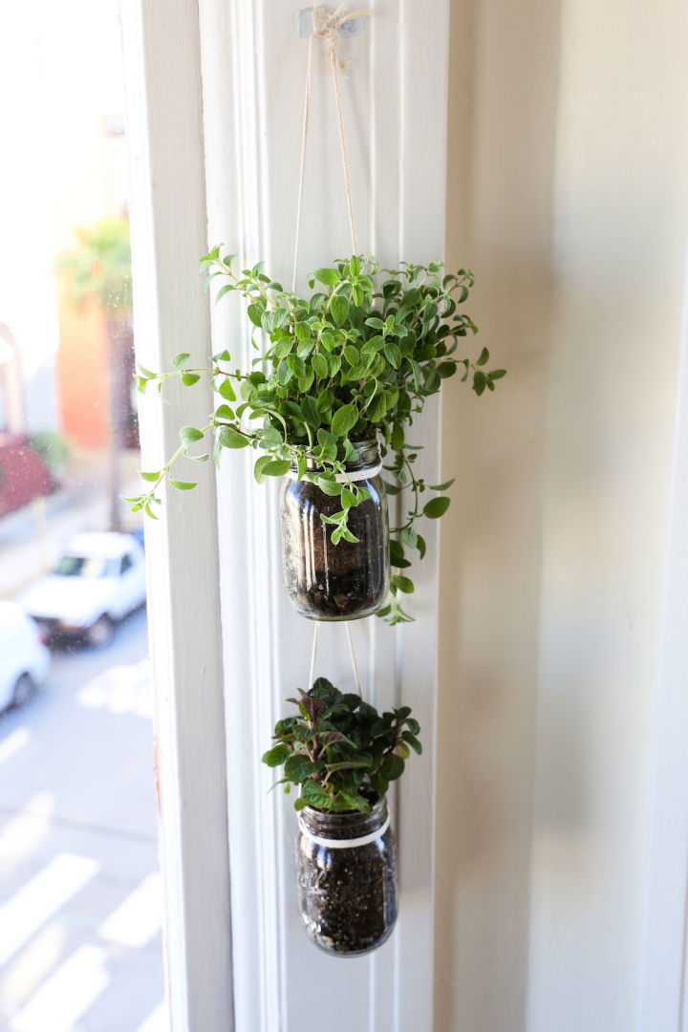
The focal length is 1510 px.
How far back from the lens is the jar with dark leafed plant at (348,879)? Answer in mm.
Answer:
Approximately 1191 millimeters.
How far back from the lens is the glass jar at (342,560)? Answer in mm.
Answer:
Approximately 1104 millimeters.
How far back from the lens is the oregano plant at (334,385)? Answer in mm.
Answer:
Approximately 1088 millimeters.
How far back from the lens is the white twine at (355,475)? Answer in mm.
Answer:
Approximately 1105 millimeters.
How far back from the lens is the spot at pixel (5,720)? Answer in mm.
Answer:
Approximately 1369 millimeters.
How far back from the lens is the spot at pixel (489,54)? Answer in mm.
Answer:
Approximately 1190 millimeters.
